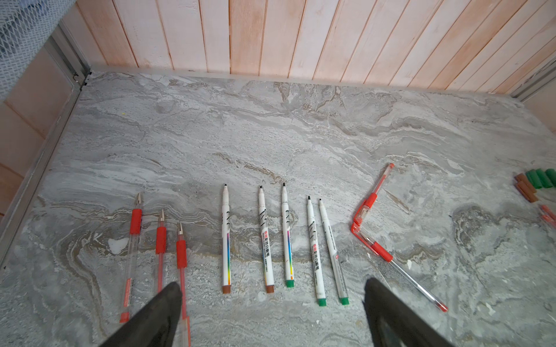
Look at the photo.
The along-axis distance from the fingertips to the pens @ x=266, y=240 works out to 5.1 inches.
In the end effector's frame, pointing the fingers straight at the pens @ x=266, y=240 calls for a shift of 0.2 inches to the left and 3.6 inches down.
